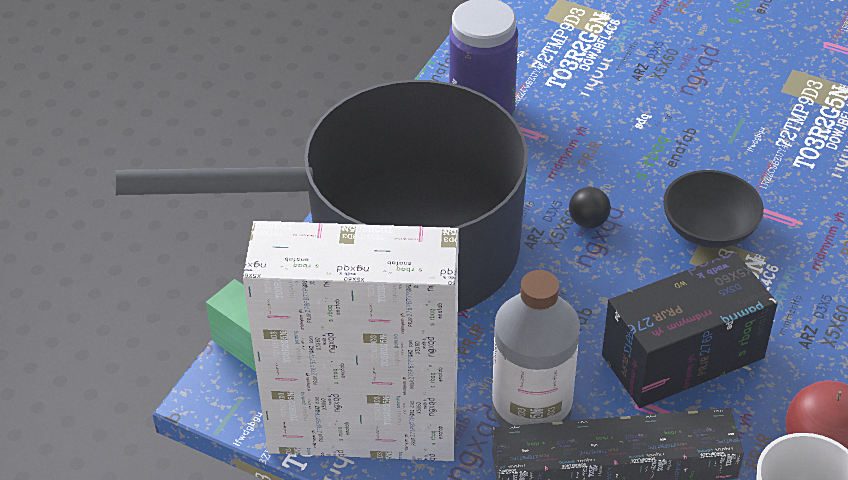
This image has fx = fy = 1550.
- Say the depth of the box located at (622,448). Tell me briefly.
- 1.26 meters or so.
- How long would a straight line from the box located at (622,448) to the pot located at (398,173) be? Tell me briefly.
- Somewhere around 0.40 meters.
- Where along the depth axis is the pot located at (398,173), counting from the camera? Tell me briefly.
- I'd say 1.53 meters.
- is the jar located at (485,50) further away than 0.6 meters from cam
(yes/no)
- Yes
- Tell me how far into the scene the point at (155,446) sits, measured from the camera. Tell me briefly.
- Close to 2.05 meters.
- Check if the point at (292,394) is closer to camera than the point at (335,137). (yes/no)
- Yes
